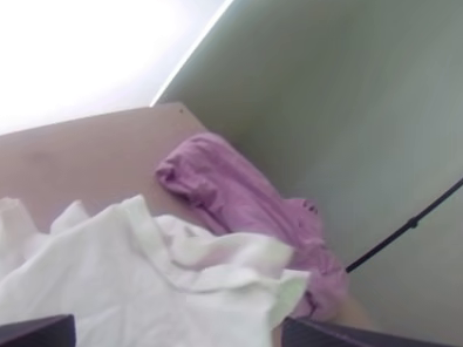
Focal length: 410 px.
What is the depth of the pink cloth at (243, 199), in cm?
52.3
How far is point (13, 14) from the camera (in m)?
0.483
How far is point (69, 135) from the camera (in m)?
0.434
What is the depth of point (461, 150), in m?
1.323
